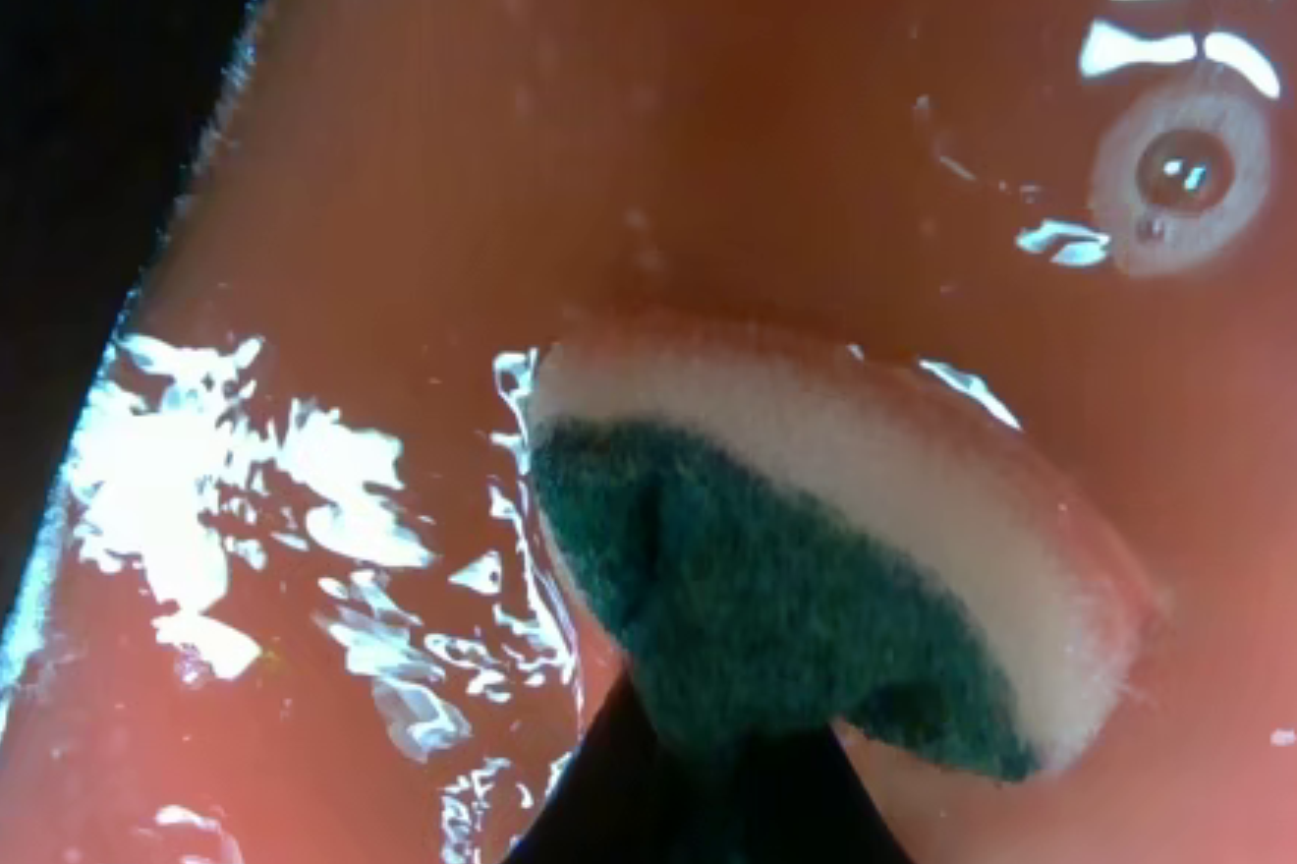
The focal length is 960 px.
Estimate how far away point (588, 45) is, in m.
0.072
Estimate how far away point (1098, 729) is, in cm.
8.9
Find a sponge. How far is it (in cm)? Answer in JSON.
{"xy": [838, 561], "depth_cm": 8.1}
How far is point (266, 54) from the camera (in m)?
0.074
